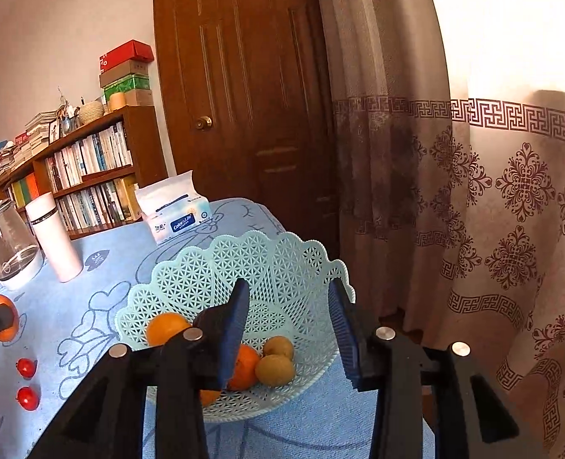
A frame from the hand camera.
Operator: Between pixel x=269, y=122 and pixel x=392, y=52, which is at greater depth?
Robot: pixel x=269, y=122
Operator: distance from camera to pixel x=224, y=175? Roughly is fine.
Robot: 1.18 m
Operator: Pick the nearer of pixel x=166, y=320 and pixel x=352, y=407.
Robot: pixel x=352, y=407
Operator: What's the camera depth reading for pixel x=441, y=254? Roughly is fine.
Robot: 0.71 m
